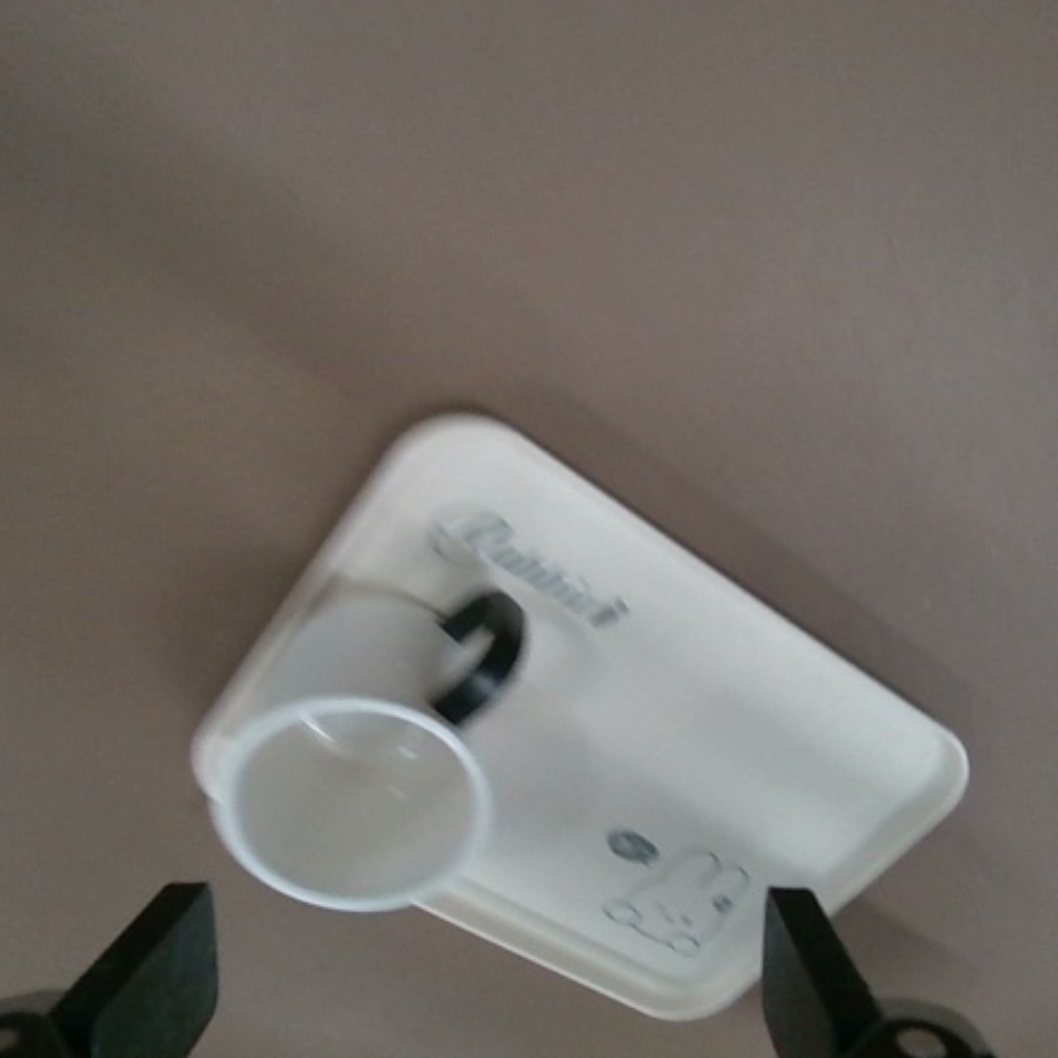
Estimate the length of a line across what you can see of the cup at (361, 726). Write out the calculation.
Real span ≈ 12.1 cm
Edge pixels: (329, 907), (385, 593)
Apparent span = √((385 - 329)² + (907 - 593)²) = 319 px
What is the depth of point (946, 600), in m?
0.398
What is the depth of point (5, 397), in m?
0.340
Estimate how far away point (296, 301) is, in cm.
33.0
